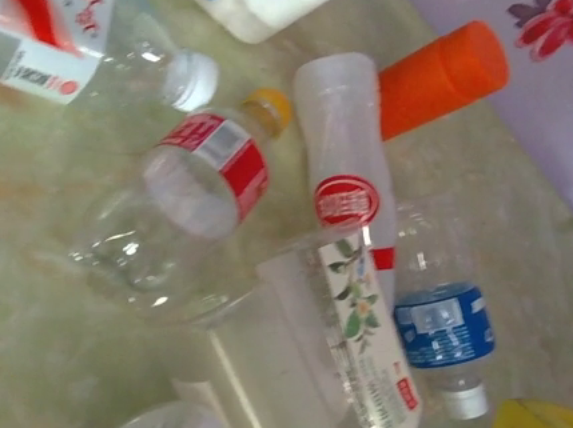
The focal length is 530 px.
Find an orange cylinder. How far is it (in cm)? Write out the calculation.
Position in the image: (440, 75)
Edges: (420, 48), (452, 111)
Size in pixels = √((452 - 420)² + (111 - 48)²) = 71 px
Physical size ≈ 5.0 cm
Depth = focal length · physical size / size in pixels = 530 · 5.0 / 71 = 37.3 cm
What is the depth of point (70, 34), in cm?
22.6
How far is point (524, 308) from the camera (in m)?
0.526
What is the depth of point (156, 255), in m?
0.238
